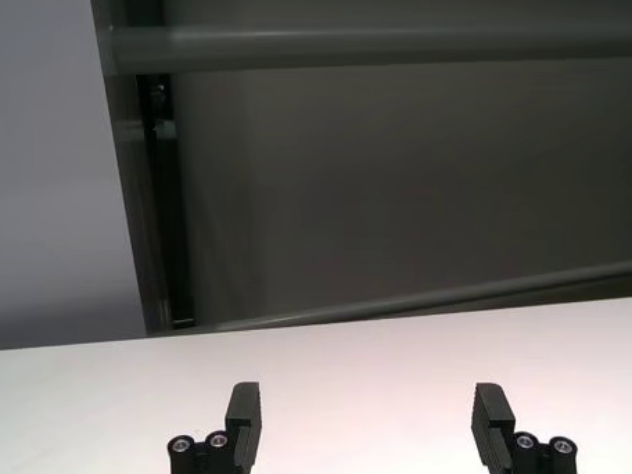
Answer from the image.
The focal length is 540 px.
Is the spot at column 442, row 221 further away from the camera than the spot at column 293, row 82?
1: No
2: Yes
-> 2
Distance of the spot at column 442, row 221 relative to the spot at column 167, row 107?
1: 49.4 cm
2: 70.0 cm
3: 34.8 cm
4: 99.4 cm
-> 1
From the camera's point of view, is the spot at column 548, row 82 or the spot at column 458, row 380 farther away?
1: the spot at column 458, row 380
2: the spot at column 548, row 82
-> 2
